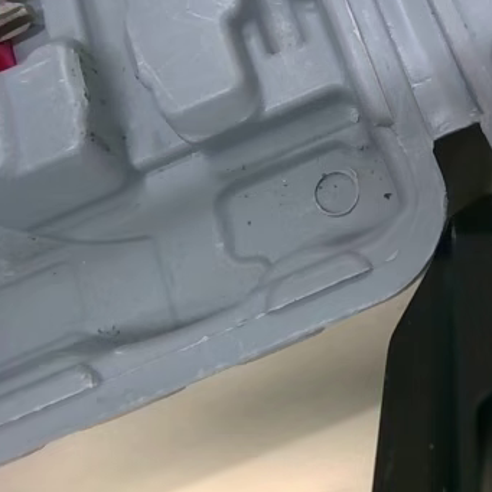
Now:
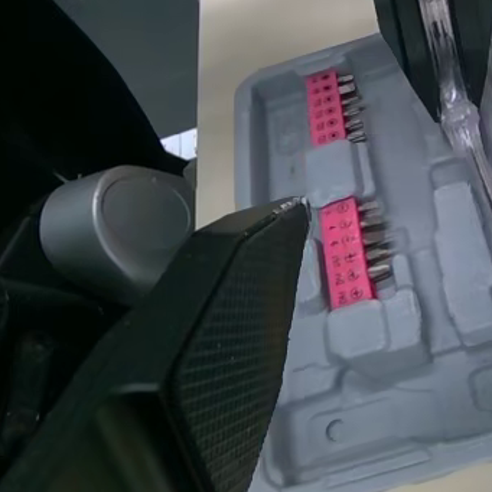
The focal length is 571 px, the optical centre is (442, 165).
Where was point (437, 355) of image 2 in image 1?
[150, 170]
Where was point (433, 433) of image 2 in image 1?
[151, 314]
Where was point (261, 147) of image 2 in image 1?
out of view
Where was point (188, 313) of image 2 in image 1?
on the gripper
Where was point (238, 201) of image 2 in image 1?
out of view
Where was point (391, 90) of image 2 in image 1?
out of view
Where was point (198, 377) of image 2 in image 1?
on the gripper
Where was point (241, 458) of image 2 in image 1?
on the gripper
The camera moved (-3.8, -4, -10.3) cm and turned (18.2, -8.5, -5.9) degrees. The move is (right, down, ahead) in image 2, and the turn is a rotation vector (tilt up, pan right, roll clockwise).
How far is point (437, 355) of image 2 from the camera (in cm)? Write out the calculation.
Same point in image 1: (150, 170)
Lens distortion: small
Without the rotation = (150, 170) rotated by (-18.2, 8.5, 5.9) degrees = (232, 326)
Disparity in x = 232 - 437 = -205 px
Pixels from centre = 232 - 442 = -210 px
Depth = (focal length * move right - pixels from centre * move ahead) / disparity = (571 * (-3.8) - (-210) * (-10.3)) / (-205) = (-2169.8 - 2163) / (-205) = -4332.8 / (-205) = 21.1 cm
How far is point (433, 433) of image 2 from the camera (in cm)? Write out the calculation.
Same point in image 1: (151, 314)
Lens distortion: small
Without the rotation = (151, 314) rotated by (-18.2, 8.5, 5.9) degrees = (197, 483)
Disparity in x = 197 - 433 = -236 px
Pixels from centre = 197 - 442 = -245 px
Depth = (focal length * move right - pixels from centre * move ahead) / disparity = (571 * (-3.8) - (-245) * (-10.3)) / (-236) = (-2169.8 - 2523.5) / (-236) = -4693.3 / (-236) = 19.9 cm
